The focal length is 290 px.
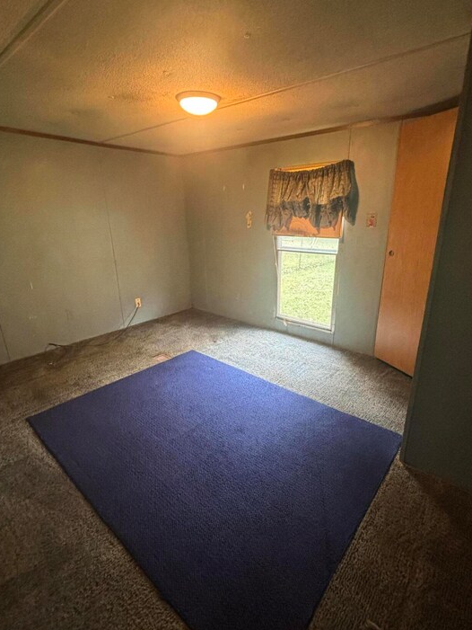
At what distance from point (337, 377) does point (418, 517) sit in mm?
1371

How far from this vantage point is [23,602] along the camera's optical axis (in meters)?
1.26

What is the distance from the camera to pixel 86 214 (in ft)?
11.6

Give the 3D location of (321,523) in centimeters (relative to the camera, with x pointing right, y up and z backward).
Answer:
(45, -107, -151)

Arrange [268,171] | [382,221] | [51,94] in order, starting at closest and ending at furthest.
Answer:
[51,94] → [382,221] → [268,171]

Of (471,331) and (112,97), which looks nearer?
(471,331)

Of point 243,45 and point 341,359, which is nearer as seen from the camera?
point 243,45

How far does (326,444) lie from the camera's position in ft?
6.58

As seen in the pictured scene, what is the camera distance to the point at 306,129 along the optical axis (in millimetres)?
2954

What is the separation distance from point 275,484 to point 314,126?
3109 millimetres

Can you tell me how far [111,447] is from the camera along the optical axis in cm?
208

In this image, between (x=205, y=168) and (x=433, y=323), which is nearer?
(x=433, y=323)

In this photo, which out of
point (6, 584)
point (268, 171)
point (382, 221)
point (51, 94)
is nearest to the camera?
point (6, 584)

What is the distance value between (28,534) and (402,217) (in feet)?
11.1

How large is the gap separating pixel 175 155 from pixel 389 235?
124 inches

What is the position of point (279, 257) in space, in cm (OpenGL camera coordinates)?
(55, 72, -363)

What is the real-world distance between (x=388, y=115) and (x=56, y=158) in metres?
3.36

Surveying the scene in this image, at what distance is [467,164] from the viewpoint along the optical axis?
4.20 feet

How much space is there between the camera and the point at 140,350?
3.52 meters

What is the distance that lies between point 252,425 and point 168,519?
2.77ft

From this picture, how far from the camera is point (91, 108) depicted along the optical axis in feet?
7.53

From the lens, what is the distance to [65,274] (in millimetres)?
3508

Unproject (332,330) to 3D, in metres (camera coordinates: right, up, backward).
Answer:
(1.14, -0.17, -3.40)
